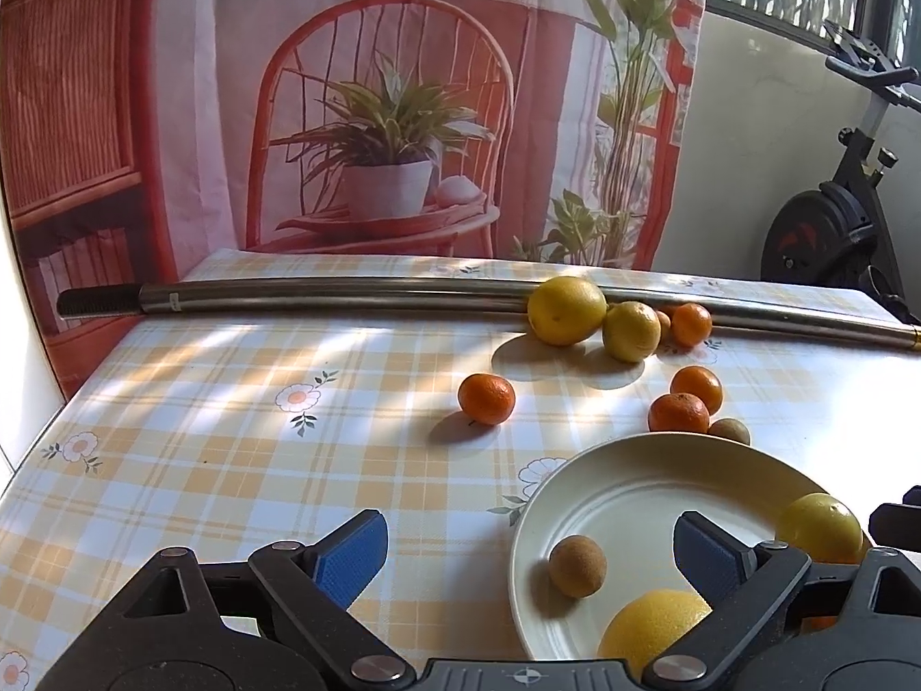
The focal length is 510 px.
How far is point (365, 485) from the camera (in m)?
0.259
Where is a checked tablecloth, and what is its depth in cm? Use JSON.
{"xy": [230, 427], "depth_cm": 27.9}
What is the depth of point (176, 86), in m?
0.389
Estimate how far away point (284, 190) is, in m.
0.562
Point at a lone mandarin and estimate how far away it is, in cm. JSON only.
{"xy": [487, 399], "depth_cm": 29.4}
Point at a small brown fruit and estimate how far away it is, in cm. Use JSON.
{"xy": [577, 565], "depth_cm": 20.4}
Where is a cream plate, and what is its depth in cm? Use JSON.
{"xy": [627, 488], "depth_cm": 26.3}
